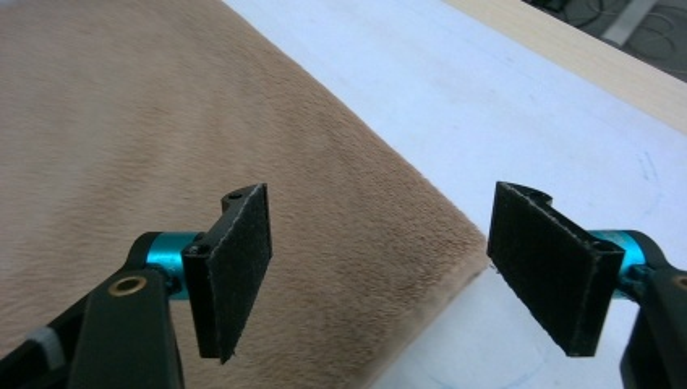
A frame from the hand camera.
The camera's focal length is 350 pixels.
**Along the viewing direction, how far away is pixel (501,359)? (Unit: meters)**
0.140

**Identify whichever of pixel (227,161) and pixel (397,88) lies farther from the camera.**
pixel (397,88)

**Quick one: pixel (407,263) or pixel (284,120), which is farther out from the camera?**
pixel (284,120)

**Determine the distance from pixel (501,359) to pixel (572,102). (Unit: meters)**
0.164

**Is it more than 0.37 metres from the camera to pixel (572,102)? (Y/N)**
N

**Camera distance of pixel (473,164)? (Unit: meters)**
0.190

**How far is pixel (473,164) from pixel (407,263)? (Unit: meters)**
0.073

